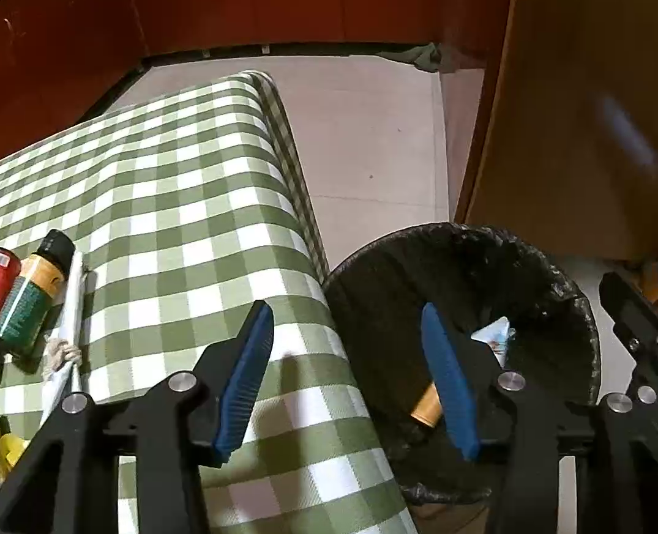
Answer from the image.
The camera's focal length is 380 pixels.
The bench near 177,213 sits 19.0 centimeters from the camera.
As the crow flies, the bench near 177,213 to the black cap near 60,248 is 6.9 centimeters.
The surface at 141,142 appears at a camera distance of 23.5 centimeters.
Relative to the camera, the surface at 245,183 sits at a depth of 20.2 centimeters.
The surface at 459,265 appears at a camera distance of 32.4 centimeters.
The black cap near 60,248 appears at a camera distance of 16.2 centimeters.
